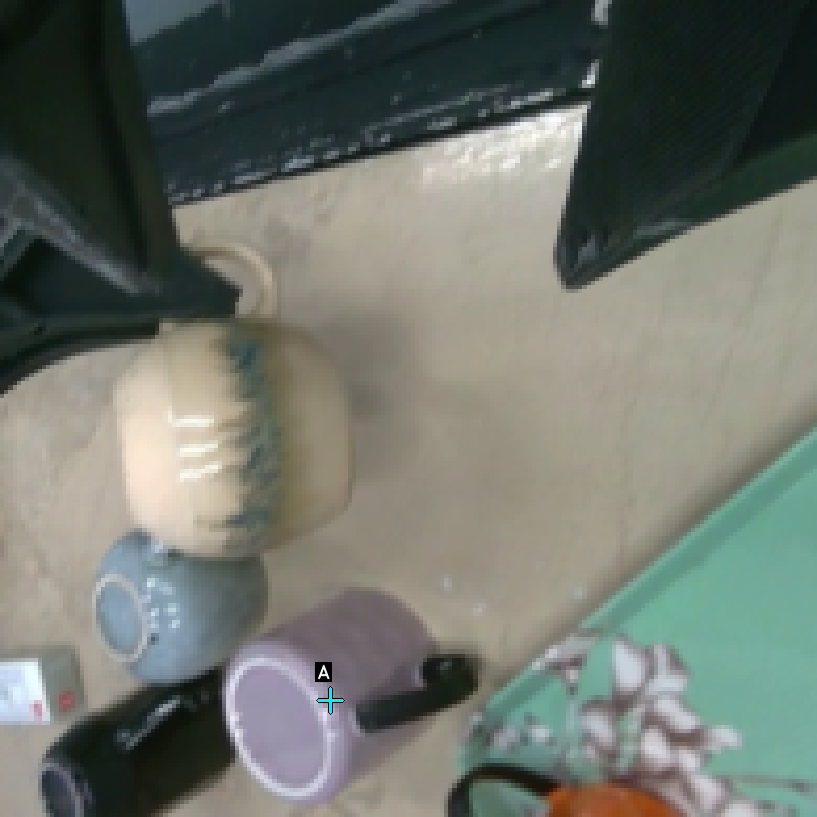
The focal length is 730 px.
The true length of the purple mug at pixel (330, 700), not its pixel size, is 11.7cm.
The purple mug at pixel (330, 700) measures 8.1cm across.
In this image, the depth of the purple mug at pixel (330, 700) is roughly 33.7cm.
